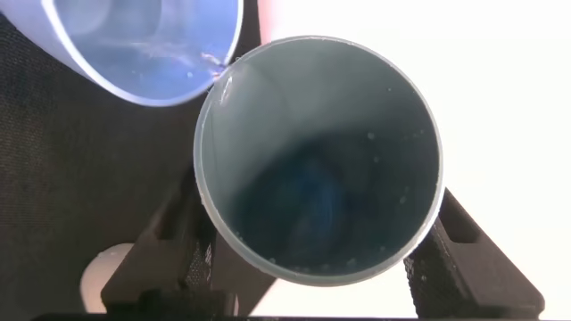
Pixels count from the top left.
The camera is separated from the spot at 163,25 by 6 inches.
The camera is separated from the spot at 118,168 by 9 inches.
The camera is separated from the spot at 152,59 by 6 inches.
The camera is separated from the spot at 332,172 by 5 inches.
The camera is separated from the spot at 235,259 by 17 inches.
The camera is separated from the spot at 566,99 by 12 inches.
